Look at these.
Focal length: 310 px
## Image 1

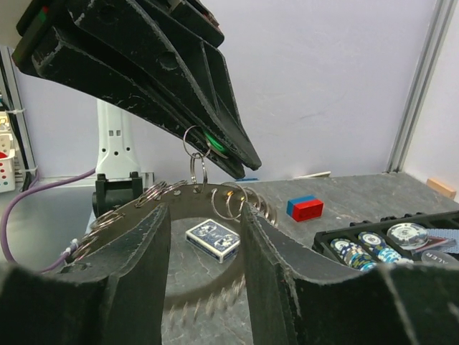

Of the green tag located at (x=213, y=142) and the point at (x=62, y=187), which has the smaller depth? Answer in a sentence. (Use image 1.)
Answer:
Depth-wise, of the green tag located at (x=213, y=142) and the point at (x=62, y=187), the nearer is the green tag located at (x=213, y=142).
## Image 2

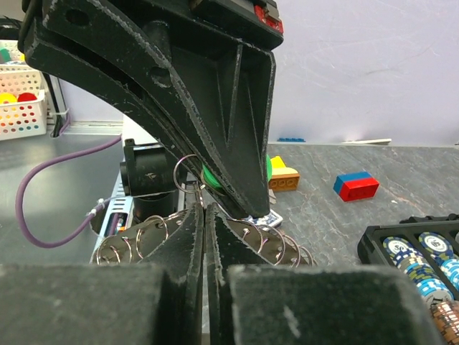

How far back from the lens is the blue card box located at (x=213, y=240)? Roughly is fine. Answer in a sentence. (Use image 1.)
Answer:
In camera coordinates, the blue card box located at (x=213, y=240) has a depth of 55 cm.
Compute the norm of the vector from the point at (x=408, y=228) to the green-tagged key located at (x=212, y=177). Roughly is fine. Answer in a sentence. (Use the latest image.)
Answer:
The point at (x=408, y=228) and the green-tagged key located at (x=212, y=177) are 41 cm apart.
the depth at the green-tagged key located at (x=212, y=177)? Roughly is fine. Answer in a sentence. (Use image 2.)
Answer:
The camera sees the green-tagged key located at (x=212, y=177) at a depth of 14 cm.
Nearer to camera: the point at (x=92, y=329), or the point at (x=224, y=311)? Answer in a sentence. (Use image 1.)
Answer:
Of the point at (x=92, y=329) and the point at (x=224, y=311), the lower depth value goes to the point at (x=92, y=329).
